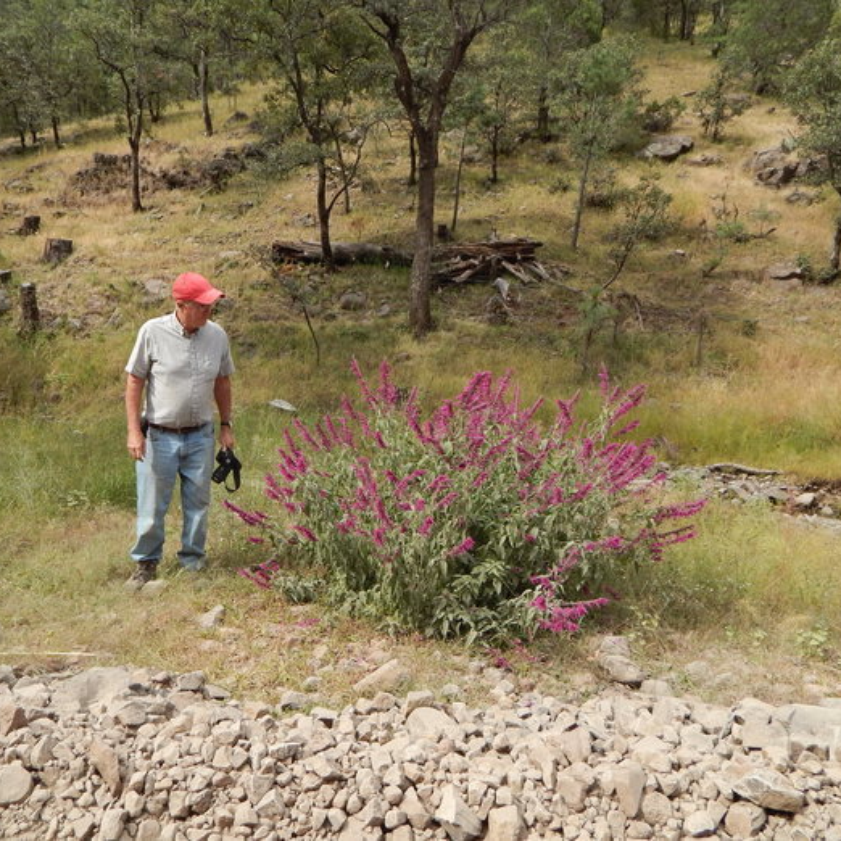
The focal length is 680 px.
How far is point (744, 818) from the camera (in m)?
2.41
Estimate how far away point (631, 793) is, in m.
2.52
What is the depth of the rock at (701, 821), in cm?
239.5
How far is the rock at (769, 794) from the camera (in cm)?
245.5
